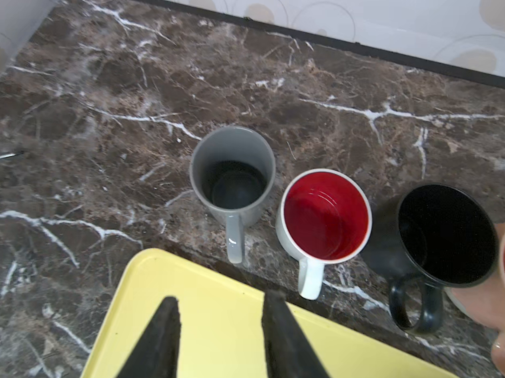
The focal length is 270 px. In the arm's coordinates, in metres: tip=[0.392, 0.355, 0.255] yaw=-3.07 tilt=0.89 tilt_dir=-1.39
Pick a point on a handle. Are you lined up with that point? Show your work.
Handle: at (426, 325)
Going straight down, the gripper lands at: (245, 289)
Gap right in the picture: about 0.154 m
Gap up in the picture: about -0.025 m
Picture right, in the arm's axes = (cos(yaw), sin(yaw)) = (cos(-3.07), sin(-3.07)) = (-0.997, -0.072)
Picture up, in the arm's axes = (-sin(yaw), cos(yaw)) = (0.072, -0.997)
Move = gap right * picture right + gap up * picture up = 0.154 * (-0.997, -0.072) + (-0.025) * (0.072, -0.997) = (-0.155, 0.014) m
Goal = tip + move = (0.392, 0.355) + (-0.155, 0.014) = (0.237, 0.369) m
Length of the move = sqrt((-0.155)^2 + 0.014^2) = 0.156 m
Lined up (within 0.02 m)? 0.156 >= 0.02, so no
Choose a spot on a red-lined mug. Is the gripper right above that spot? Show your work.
Red-lined mug: at (325, 212)
Going straight down, the gripper lands at: (245, 289)
Gap right in the picture: about 0.099 m
Gap up in the picture: about 0.079 m
Picture right, in the arm's axes = (cos(yaw), sin(yaw)) = (cos(-3.07), sin(-3.07)) = (-0.997, -0.072)
Picture up, in the arm's axes = (-sin(yaw), cos(yaw)) = (0.072, -0.997)
Move = gap right * picture right + gap up * picture up = 0.099 * (-0.997, -0.072) + 0.079 * (0.072, -0.997) = (-0.093, -0.086) m
Goal = tip + move = (0.392, 0.355) + (-0.093, -0.086) = (0.299, 0.269) m
Length of the move = sqrt((-0.093)^2 + (-0.086)^2) = 0.127 m
Lined up (within 0.02 m)? 0.127 >= 0.02, so no
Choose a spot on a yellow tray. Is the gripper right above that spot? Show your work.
Yellow tray: at (221, 365)
Going straight down, the gripper lands at: (245, 289)
Gap right in the picture: about -0.029 m
Gap up in the picture: about -0.070 m
Picture right, in the arm's axes = (cos(yaw), sin(yaw)) = (cos(-3.07), sin(-3.07)) = (-0.997, -0.072)
Picture up, in the arm's axes = (-sin(yaw), cos(yaw)) = (0.072, -0.997)
Move = gap right * picture right + gap up * picture up = -0.029 * (-0.997, -0.072) + (-0.070) * (0.072, -0.997) = (0.024, 0.072) m
Goal = tip + move = (0.392, 0.355) + (0.024, 0.072) = (0.416, 0.427) m
Length of the move = sqrt(0.024^2 + 0.072^2) = 0.076 m
Lined up (within 0.02 m)? 0.076 >= 0.02, so no
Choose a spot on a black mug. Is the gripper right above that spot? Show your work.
Black mug: at (431, 245)
Going straight down, the gripper lands at: (245, 289)
Gap right in the picture: about 0.207 m
Gap up in the picture: about 0.040 m
Picture right, in the arm's axes = (cos(yaw), sin(yaw)) = (cos(-3.07), sin(-3.07)) = (-0.997, -0.072)
Picture up, in the arm's axes = (-sin(yaw), cos(yaw)) = (0.072, -0.997)
Move = gap right * picture right + gap up * picture up = 0.207 * (-0.997, -0.072) + 0.040 * (0.072, -0.997) = (-0.203, -0.055) m
Goal = tip + move = (0.392, 0.355) + (-0.203, -0.055) = (0.189, 0.300) m
Length of the move = sqrt((-0.203)^2 + (-0.055)^2) = 0.210 m
Lined up (within 0.02 m)? 0.210 >= 0.02, so no
